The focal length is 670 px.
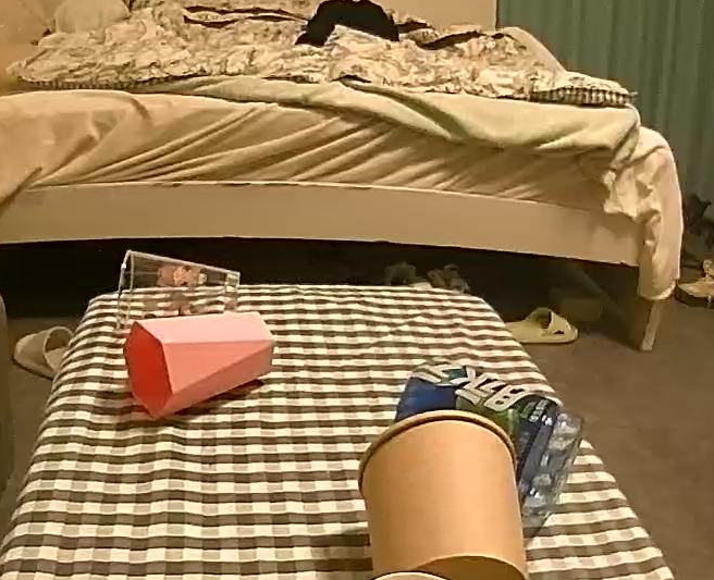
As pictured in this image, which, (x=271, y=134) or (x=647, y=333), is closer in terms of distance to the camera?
(x=271, y=134)

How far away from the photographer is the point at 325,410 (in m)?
0.475

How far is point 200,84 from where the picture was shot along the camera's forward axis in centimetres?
149.8

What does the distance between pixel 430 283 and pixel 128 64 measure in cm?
93.5

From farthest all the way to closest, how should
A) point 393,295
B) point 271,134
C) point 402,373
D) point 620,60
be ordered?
point 620,60
point 271,134
point 393,295
point 402,373

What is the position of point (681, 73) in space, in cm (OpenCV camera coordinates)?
(175.6, -121.6, 315.0)

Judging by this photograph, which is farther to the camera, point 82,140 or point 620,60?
point 620,60

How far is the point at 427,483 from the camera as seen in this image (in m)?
0.303

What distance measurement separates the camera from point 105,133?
4.726 ft

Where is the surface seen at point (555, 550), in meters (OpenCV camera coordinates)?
(0.125, 0.147, 0.368)

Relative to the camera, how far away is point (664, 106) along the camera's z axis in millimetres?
3200

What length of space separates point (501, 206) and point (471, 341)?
1.065 meters

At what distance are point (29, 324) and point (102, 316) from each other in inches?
44.93

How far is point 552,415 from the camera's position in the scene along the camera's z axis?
38.0cm

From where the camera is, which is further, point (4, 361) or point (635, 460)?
point (635, 460)

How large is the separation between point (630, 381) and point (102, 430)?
1.540m

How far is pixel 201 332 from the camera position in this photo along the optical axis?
0.446 meters

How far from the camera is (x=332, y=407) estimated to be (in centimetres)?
48.0

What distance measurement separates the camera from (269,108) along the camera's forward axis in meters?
1.482

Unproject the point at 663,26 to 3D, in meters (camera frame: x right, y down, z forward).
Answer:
(1.636, -1.428, 3.056)

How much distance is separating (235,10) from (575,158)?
130.5 cm

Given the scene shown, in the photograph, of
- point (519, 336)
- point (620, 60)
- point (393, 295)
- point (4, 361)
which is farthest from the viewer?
point (620, 60)

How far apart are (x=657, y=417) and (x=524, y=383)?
1177 millimetres
